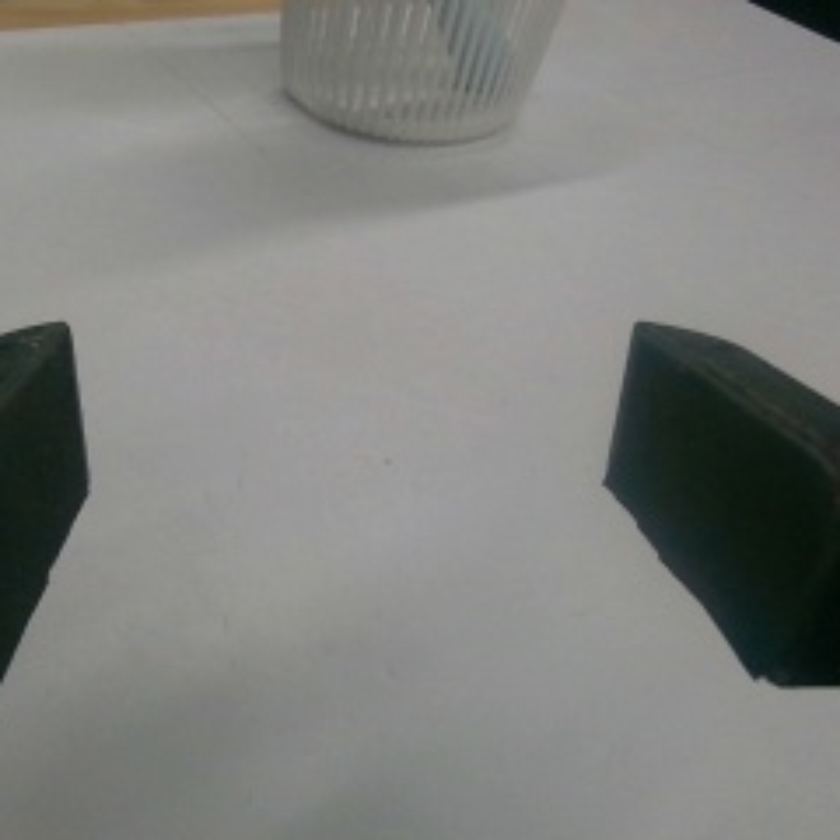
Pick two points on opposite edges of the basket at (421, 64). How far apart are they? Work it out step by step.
Physical span ≈ 12.0 cm
Edge pixels: (281, 71), (537, 71)
Span in pixels = 537 - 281 = 256 px
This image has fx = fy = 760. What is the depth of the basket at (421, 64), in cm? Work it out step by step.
Distance = focal length × physical span / span in pixels = 760 × 12.0 / 256 = 35.6 cm
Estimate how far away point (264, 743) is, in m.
0.152
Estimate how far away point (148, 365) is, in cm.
22.5
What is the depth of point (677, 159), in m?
0.394
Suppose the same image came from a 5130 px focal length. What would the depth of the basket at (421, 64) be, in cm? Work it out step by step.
Distance = focal length × physical span / span in pixels = 5130 × 12.0 / 256 = 240.5 cm
